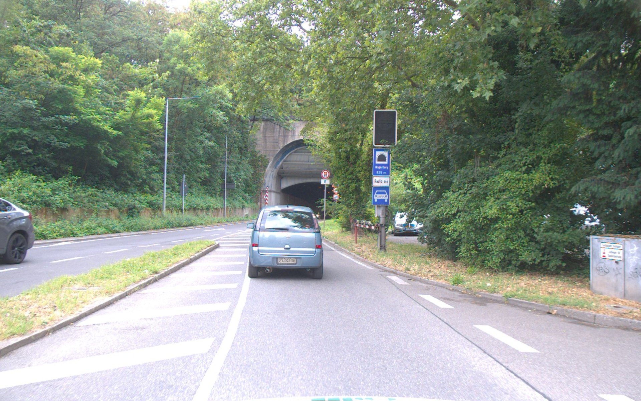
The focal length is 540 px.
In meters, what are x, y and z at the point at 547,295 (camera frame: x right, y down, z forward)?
(4.01, 1.69, 9.75)

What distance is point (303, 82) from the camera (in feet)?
71.1

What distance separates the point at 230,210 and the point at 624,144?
159ft

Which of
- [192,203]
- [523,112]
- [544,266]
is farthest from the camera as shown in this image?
[192,203]

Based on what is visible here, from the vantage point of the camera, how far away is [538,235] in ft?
37.4

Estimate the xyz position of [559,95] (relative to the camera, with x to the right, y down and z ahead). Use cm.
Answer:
(527, -219, 1214)

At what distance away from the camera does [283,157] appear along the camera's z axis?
75262 millimetres

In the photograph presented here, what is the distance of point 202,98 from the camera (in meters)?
41.7

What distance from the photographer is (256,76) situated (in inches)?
911

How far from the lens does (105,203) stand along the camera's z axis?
94.9 feet

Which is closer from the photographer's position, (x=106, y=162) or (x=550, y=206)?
(x=550, y=206)

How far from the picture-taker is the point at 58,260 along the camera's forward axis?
14940 millimetres

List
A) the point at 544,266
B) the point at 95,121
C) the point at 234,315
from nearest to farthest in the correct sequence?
the point at 234,315, the point at 544,266, the point at 95,121

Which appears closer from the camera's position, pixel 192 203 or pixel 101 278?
pixel 101 278

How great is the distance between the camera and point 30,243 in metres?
13.7

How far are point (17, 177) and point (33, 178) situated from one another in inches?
88.8

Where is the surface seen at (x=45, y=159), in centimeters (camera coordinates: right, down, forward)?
(-1347, -174, 2594)

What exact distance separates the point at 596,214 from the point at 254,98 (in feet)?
52.8

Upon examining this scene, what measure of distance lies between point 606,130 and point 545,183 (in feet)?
7.99

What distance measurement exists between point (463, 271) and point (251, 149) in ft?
162

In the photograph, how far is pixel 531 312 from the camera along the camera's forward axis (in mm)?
8942

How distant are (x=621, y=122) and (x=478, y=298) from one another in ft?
14.7
